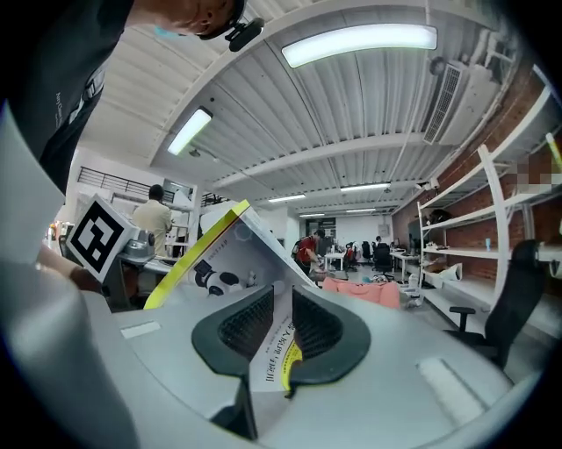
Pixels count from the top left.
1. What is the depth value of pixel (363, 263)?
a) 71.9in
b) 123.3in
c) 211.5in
c)
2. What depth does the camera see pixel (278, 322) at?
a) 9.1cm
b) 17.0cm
b)
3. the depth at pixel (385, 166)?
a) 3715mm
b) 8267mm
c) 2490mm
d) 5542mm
c)
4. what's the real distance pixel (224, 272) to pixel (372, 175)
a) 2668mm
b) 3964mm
b)
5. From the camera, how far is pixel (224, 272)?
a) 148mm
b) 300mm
a)
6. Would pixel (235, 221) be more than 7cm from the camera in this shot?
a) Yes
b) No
a)
